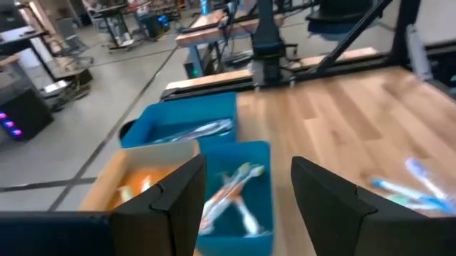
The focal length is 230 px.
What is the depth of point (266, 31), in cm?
63.9
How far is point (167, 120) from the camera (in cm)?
65.7
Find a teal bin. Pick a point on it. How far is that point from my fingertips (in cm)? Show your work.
Where the fingertips would meet: at (250, 170), depth: about 11.0 cm
Teal bin: at (168, 117), depth: about 65.4 cm
Ahead = object depth - fingertip depth = 65.4 - 11.0 = 54.4 cm
Right of the fingertips: about -18.2 cm
Down from the fingertips: about -5.4 cm
Distance = sqrt(ahead^2 + right^2 + down^2) = sqrt(54.4^2 + (-18.2)^2 + (-5.4)^2) = 57.6 cm
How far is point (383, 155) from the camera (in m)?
0.41
